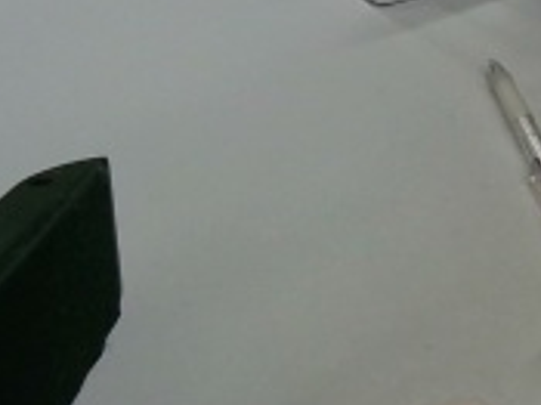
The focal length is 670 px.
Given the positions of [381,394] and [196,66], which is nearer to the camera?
[381,394]

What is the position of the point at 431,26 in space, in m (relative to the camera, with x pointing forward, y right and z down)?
(0.389, 0.097, -0.106)

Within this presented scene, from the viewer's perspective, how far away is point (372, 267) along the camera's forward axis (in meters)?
0.254

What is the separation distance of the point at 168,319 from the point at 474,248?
0.122m

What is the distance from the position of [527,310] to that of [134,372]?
141 millimetres

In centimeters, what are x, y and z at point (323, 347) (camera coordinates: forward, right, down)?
(22.8, 1.8, 4.8)

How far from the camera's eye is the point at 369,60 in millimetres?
356

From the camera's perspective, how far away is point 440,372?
224mm

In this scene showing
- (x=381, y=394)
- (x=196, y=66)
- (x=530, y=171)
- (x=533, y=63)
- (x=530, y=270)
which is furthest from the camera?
(x=533, y=63)

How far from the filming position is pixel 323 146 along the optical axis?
0.987 feet

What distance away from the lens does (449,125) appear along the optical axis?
32.1cm

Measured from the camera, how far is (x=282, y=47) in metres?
0.355

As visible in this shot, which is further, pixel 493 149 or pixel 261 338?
pixel 493 149

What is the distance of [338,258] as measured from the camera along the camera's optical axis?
0.839 feet

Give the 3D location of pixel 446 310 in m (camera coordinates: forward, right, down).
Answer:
(0.243, 0.065, 0.039)

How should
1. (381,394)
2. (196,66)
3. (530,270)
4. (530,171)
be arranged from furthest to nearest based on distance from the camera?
1. (196,66)
2. (530,171)
3. (530,270)
4. (381,394)

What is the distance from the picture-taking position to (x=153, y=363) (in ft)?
0.718

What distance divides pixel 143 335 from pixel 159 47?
0.558 ft

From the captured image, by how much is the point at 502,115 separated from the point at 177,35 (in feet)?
0.572

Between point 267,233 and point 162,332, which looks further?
point 267,233

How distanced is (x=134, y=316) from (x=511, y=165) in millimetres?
182

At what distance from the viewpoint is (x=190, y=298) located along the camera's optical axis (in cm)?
23.7
